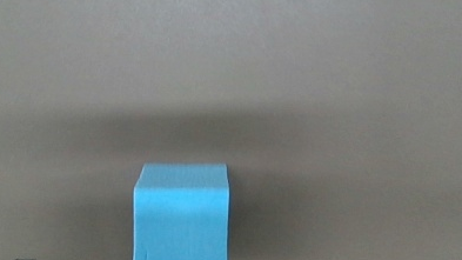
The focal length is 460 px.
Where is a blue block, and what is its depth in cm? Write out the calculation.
Location: (181, 200)
Opposite edges: (135, 225), (228, 227)
Apparent size = √((228 − 135)² + (227 − 225)²) = 93 px
Actual size ≈ 5.6 cm
Distance = focal length × actual size / apparent size = 460 × 5.6 / 93 = 27.7 cm
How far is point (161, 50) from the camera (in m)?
0.32
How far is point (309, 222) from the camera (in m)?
0.34
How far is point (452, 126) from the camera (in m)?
0.33
